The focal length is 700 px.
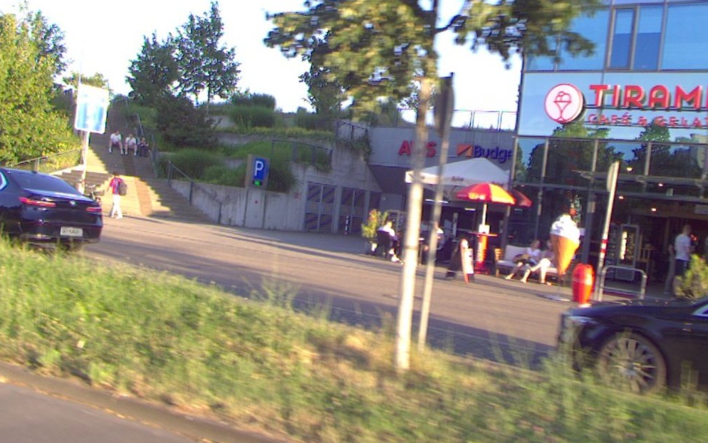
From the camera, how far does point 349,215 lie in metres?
36.3

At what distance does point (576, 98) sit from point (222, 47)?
27.4 metres

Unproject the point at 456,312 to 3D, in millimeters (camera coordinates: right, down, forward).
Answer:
(1778, 1505, 12070)

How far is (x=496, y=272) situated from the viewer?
18.8 meters

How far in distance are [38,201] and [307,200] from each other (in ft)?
66.6

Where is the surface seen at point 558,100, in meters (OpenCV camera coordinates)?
(5.49, -3.12, 18.61)

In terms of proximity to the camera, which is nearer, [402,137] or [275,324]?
[275,324]

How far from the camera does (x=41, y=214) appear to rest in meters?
13.3

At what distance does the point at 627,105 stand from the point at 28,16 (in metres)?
34.9

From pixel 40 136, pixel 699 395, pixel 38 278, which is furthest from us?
pixel 40 136

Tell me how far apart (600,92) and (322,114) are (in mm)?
23004

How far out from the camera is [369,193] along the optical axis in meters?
37.6

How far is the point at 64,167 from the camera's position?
3382 centimetres

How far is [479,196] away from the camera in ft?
61.2

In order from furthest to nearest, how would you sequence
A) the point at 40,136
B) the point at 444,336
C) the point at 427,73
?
the point at 40,136 → the point at 444,336 → the point at 427,73

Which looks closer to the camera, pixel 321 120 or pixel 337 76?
pixel 337 76

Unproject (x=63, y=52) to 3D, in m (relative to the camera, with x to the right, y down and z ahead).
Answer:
(-16.49, -9.26, 40.74)

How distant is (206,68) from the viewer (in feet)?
132

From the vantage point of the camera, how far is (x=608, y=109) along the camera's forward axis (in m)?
18.1

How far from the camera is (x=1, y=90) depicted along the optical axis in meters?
32.1

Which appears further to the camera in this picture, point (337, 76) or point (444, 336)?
point (444, 336)

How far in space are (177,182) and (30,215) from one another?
1927 cm

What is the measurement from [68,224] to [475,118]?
2351 centimetres
